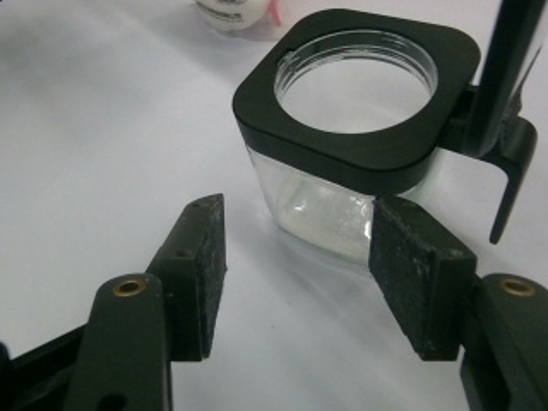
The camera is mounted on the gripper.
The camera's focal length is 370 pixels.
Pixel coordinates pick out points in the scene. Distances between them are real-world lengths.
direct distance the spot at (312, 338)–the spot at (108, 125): 8.2 inches
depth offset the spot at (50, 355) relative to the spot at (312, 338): -4.0 inches
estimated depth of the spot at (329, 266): 7.2 inches
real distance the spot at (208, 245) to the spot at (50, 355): 1.4 inches
